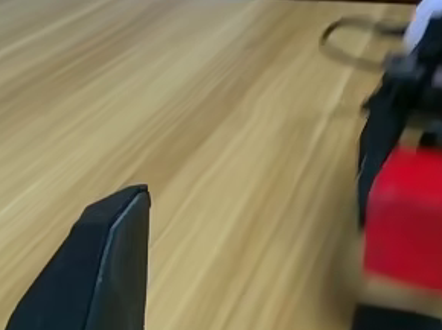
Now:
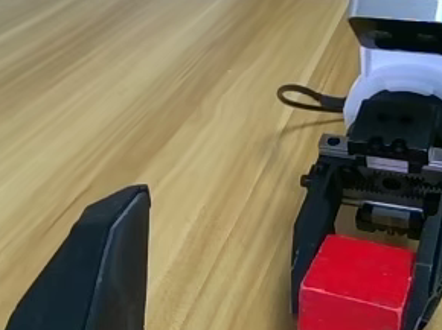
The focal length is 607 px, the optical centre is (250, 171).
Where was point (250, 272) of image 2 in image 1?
[294, 271]
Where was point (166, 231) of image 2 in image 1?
[208, 227]
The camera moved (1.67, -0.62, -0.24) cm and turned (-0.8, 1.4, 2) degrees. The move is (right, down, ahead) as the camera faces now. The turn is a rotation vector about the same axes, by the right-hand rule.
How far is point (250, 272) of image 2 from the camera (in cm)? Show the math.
In image 1: (294, 271)
Lens distortion: small
Without the rotation = (294, 271) rotated by (0.8, -1.4, -2) degrees = (282, 261)
Parallax in x = 282 - 250 = 32 px
Pixels from centre = 282 - 250 = 32 px
Depth = (focal length × move right - pixels from centre × move ahead) / parallax = (607 × 1.67 - 32 × (-0.24)) / 32 = (1013.69 - (-7.68)) / 32 = 1021.37 / 32 = 31.9 cm
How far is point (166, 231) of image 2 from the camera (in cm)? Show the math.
In image 1: (208, 227)
Lens distortion: small
Without the rotation = (208, 227) rotated by (0.8, -1.4, -2) degrees = (195, 220)
Parallax in x = 195 - 166 = 29 px
Pixels from centre = 195 - 250 = -55 px
Depth = (focal length × move right - pixels from centre × move ahead) / parallax = (607 × 1.67 - (-55) × (-0.24)) / 29 = (1013.69 - 13.2) / 29 = 1000.49 / 29 = 34.5 cm
